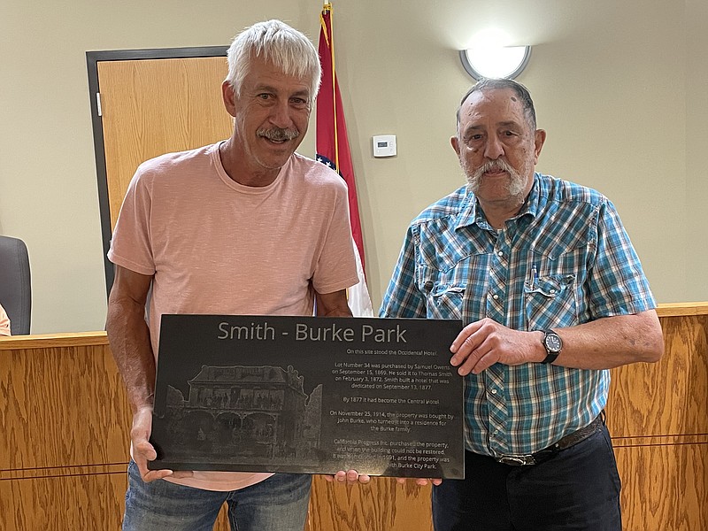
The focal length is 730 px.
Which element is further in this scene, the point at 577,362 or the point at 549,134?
the point at 549,134

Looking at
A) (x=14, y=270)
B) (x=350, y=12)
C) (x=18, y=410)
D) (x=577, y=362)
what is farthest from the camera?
(x=350, y=12)

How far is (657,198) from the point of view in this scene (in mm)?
4207

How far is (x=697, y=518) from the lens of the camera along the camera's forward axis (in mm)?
2258

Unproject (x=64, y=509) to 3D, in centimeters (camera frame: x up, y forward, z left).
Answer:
(-74, 221, 88)

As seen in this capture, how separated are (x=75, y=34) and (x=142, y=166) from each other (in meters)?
3.02

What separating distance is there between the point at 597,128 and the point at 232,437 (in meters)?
3.39

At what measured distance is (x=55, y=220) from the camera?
4.23m

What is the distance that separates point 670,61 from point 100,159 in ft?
10.8

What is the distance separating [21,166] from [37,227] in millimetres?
355

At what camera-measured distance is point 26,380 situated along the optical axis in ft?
7.07

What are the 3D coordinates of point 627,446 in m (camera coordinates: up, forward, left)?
(-0.56, 2.25, -0.84)

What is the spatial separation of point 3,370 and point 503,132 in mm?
1586

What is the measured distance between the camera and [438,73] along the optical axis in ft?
13.4

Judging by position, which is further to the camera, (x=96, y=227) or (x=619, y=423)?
(x=96, y=227)

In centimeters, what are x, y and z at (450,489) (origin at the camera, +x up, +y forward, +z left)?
(-49, 160, -21)

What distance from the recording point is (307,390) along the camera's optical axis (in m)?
1.40

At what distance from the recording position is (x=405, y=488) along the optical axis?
227 cm

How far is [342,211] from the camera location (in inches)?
61.9

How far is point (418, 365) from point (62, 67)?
353 cm

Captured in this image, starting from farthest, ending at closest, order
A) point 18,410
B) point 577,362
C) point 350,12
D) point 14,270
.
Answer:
1. point 350,12
2. point 14,270
3. point 18,410
4. point 577,362

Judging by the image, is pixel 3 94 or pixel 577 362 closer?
pixel 577 362

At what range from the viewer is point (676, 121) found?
4172 mm
